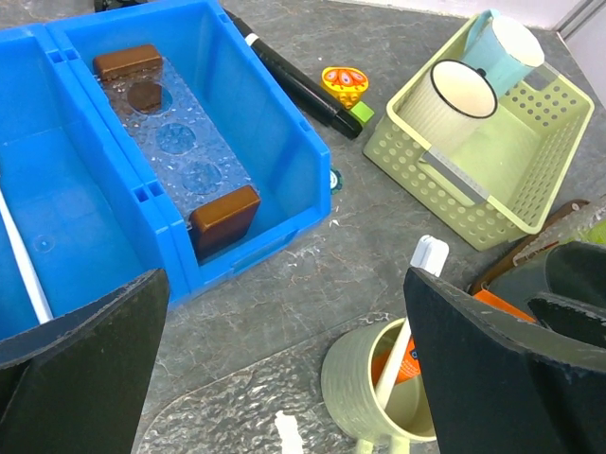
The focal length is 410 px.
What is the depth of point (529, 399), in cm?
7.2
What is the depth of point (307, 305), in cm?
40.6
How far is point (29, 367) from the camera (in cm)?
7.0
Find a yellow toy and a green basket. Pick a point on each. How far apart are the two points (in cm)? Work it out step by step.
Yellow toy: at (345, 80), depth ≈ 50.8 cm
Green basket: at (520, 155), depth ≈ 59.2 cm
Offset across the image ≈ 27.7 cm
Depth offset = 59.2 − 50.8 = 8.4 cm
Distance = √(offset across the image² + depth offset²) = √(27.7² + 8.4²) = 28.9 cm
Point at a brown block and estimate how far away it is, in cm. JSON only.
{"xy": [222, 218], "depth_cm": 32.7}
